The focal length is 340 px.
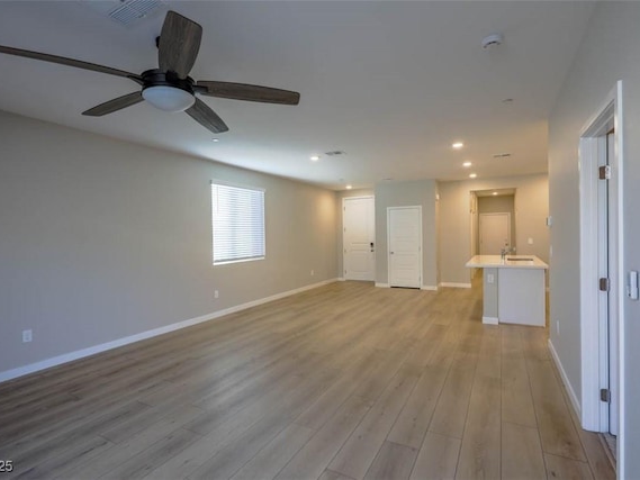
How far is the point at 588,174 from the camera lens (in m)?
2.34

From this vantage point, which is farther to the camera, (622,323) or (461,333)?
(461,333)

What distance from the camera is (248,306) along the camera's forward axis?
6310 millimetres

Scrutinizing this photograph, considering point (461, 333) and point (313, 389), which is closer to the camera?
point (313, 389)

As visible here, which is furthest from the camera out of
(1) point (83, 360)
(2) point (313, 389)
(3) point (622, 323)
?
(1) point (83, 360)

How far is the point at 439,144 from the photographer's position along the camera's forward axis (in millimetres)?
4859

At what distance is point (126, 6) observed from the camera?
179 centimetres

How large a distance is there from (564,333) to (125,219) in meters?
4.96

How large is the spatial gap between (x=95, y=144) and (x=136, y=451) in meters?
3.44

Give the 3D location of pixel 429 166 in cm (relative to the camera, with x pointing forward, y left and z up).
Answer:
(647, -205, 138)

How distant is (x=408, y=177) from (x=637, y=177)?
6378 millimetres

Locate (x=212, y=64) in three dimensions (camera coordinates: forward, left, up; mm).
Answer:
(2495, 805, 1304)

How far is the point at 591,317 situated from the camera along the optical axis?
2.34 meters

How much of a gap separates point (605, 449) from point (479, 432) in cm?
70

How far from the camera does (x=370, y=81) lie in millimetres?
2834

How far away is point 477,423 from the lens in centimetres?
246

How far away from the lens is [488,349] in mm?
4008

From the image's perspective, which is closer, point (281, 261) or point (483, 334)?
point (483, 334)

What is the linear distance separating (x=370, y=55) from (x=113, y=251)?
369 centimetres

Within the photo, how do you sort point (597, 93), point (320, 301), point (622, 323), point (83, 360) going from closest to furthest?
point (622, 323) → point (597, 93) → point (83, 360) → point (320, 301)

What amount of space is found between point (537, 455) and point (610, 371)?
0.77m

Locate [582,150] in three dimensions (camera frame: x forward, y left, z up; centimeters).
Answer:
(237, -178, 61)

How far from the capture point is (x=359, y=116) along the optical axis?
144 inches
